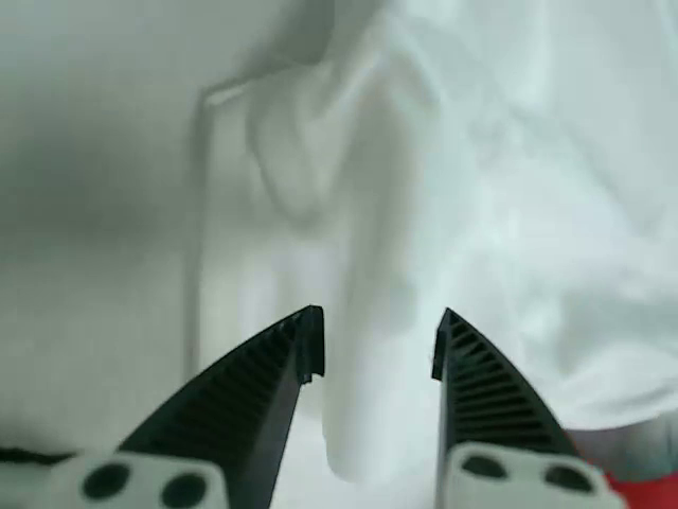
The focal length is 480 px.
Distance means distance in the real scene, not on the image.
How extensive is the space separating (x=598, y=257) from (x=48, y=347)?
0.623ft

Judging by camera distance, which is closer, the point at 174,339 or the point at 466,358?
the point at 466,358

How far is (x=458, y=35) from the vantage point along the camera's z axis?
0.15m

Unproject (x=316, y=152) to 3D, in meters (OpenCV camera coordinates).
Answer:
(-0.010, -0.033, 0.151)

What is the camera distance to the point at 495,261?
0.17m

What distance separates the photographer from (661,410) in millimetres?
201

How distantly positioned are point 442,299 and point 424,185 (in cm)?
4.2

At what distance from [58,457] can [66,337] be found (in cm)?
4.1

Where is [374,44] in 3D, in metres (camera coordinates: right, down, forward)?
(0.008, -0.065, 0.147)

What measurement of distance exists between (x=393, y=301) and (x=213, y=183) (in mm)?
71

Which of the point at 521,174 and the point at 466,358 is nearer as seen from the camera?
the point at 466,358

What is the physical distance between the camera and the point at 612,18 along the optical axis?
0.518 feet

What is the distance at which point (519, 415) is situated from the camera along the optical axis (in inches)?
3.55

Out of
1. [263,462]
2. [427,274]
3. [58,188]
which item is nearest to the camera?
[263,462]

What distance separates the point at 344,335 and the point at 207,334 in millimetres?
46

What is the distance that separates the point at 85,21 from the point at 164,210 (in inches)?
2.17

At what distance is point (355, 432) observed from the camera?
0.18 meters

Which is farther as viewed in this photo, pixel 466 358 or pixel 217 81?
pixel 217 81

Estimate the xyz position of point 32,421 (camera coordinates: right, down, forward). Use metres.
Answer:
(-0.101, 0.053, 0.152)

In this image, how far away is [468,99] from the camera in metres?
0.16

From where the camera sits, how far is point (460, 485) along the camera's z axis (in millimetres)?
70

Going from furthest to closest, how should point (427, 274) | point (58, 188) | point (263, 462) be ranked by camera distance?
point (427, 274) > point (58, 188) > point (263, 462)

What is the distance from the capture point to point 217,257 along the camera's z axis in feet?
0.50
